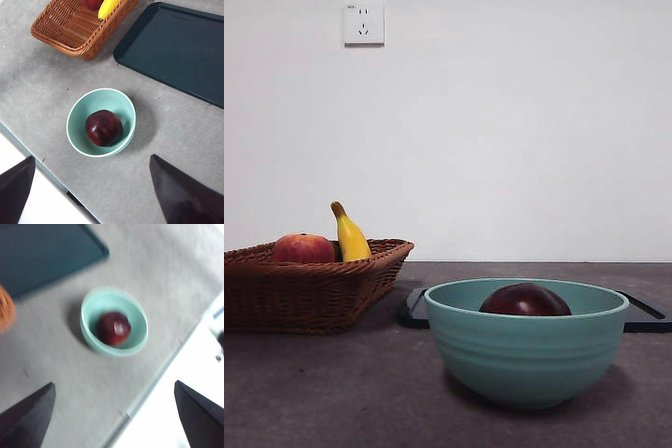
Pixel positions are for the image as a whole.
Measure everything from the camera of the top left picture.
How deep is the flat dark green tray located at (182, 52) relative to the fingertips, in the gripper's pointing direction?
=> Roughly 0.298 meters.
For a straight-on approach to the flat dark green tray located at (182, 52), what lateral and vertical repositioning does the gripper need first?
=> 0.165 meters to the right, then 0.033 meters up.
